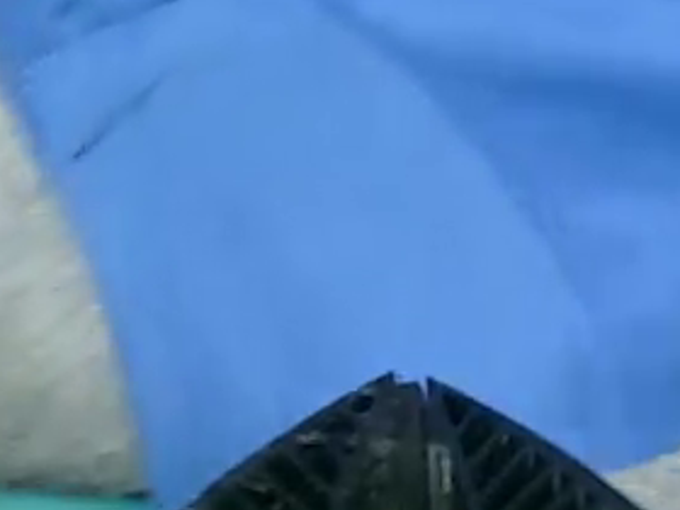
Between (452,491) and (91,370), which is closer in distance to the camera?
(452,491)

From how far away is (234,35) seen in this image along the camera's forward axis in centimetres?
21.0

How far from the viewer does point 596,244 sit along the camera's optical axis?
0.225 meters

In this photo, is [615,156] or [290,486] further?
[615,156]

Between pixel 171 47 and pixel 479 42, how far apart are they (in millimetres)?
57

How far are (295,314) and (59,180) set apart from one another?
0.053 m

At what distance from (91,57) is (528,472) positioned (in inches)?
5.15

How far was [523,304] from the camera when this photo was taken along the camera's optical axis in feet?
0.759

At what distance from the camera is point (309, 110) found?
215mm

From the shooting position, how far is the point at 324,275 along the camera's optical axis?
0.755 feet

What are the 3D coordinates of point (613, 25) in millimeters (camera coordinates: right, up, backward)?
(52, 44, -206)

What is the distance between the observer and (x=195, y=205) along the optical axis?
22.4 centimetres

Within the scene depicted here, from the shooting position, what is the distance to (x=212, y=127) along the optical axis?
21.7cm

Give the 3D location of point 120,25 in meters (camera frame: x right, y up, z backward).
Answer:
(-0.040, 0.042, -0.210)

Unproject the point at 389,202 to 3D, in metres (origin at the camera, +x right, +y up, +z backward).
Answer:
(0.010, 0.011, -0.223)

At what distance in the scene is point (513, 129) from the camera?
8.47 inches

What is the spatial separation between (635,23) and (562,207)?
1.57 inches

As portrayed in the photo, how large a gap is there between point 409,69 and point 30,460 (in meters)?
0.119

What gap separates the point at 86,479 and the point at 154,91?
91 millimetres

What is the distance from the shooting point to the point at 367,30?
208 millimetres

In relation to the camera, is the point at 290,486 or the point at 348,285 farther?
the point at 348,285
